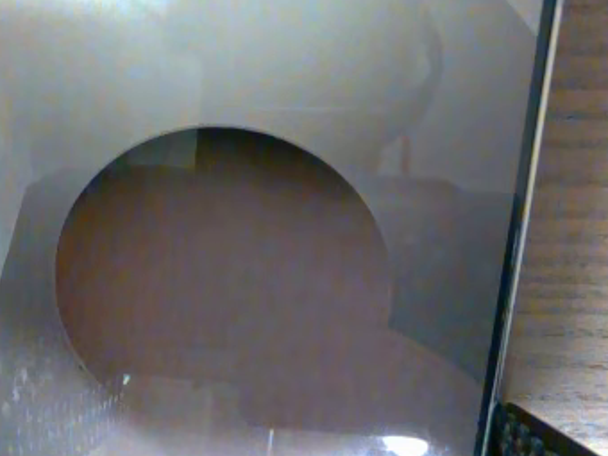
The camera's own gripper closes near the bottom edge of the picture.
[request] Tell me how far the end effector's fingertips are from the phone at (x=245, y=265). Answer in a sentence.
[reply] The straight-line distance between the gripper tips and the phone at (x=245, y=265) is 3.2cm.
